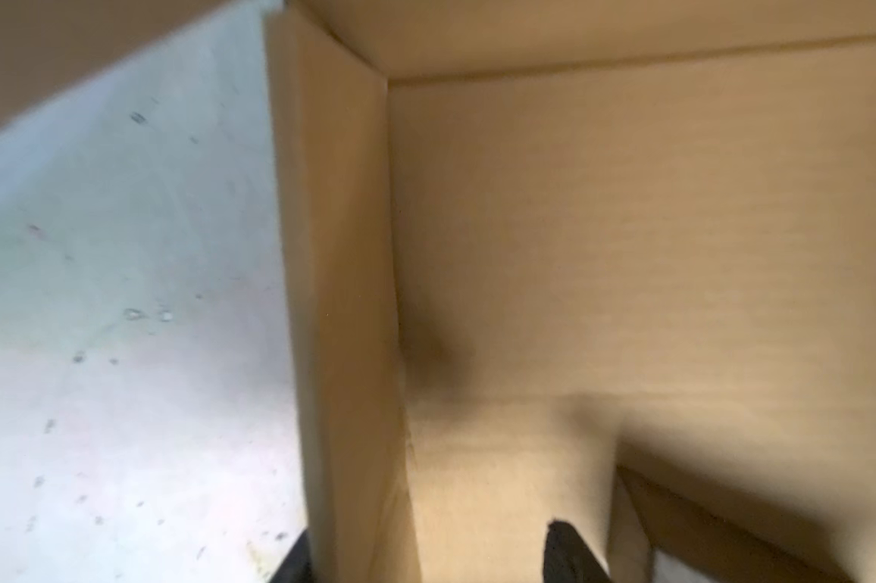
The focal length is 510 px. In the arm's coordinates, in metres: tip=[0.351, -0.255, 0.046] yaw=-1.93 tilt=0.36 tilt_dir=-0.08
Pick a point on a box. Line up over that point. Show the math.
Box: at (627, 180)
Going straight down, the gripper lands at: (443, 451)
Error right in the image: about 0.042 m
Error up in the image: about 0.063 m
Image right, in the arm's axes = (cos(yaw), sin(yaw)) = (cos(-1.93), sin(-1.93)) = (-0.352, -0.936)
Image up, in the arm's axes = (-sin(yaw), cos(yaw)) = (0.936, -0.352)
Move = error right * image right + error up * image up = 0.042 * (-0.352, -0.936) + 0.063 * (0.936, -0.352) = (0.044, -0.061) m
Target = tip + move = (0.351, -0.255) + (0.044, -0.061) = (0.395, -0.316) m
Length of the move = sqrt(0.044^2 + (-0.061)^2) = 0.075 m
Lined up before moving (within 0.02 m)? 0.075 >= 0.02, so no
